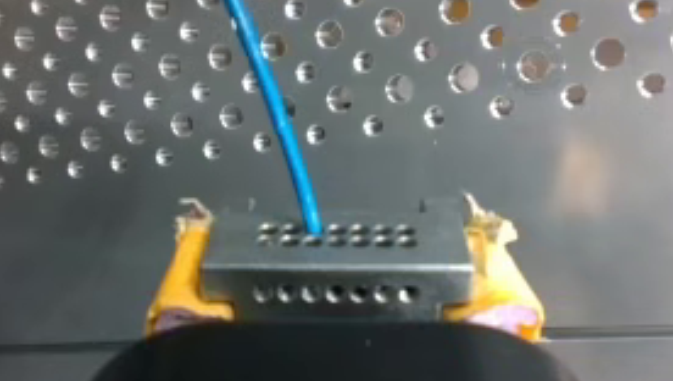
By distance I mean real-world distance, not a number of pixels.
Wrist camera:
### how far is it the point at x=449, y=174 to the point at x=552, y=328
roughly 0.058m

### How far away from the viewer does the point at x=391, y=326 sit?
roughly 0.088m

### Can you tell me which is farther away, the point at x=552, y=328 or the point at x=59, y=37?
the point at x=59, y=37

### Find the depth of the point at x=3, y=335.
roughly 0.308m

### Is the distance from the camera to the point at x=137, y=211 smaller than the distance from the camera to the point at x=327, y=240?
nope

